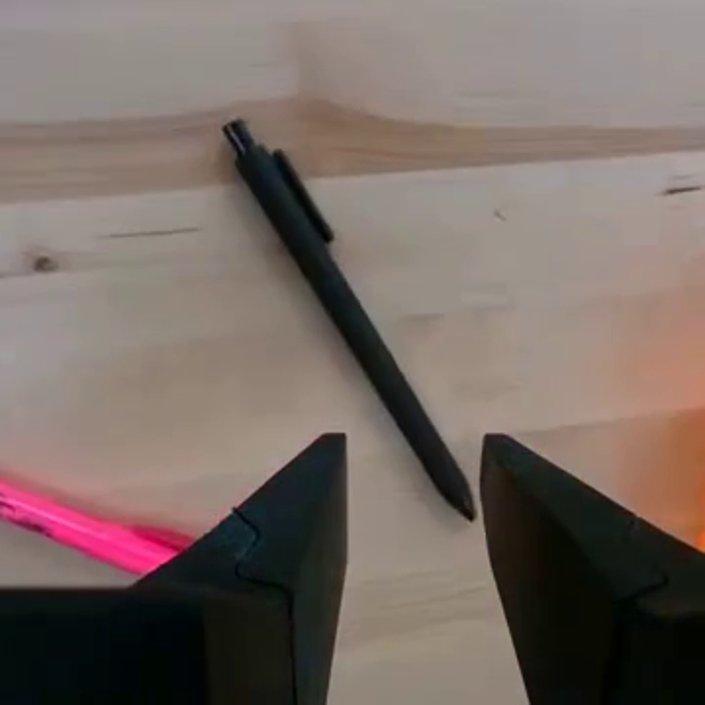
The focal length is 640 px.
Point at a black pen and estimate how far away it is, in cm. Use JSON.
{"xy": [267, 169], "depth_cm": 17.8}
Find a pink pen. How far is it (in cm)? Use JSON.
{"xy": [136, 549], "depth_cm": 19.3}
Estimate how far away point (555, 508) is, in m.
0.077
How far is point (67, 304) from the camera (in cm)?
18.2
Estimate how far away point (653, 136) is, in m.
0.200
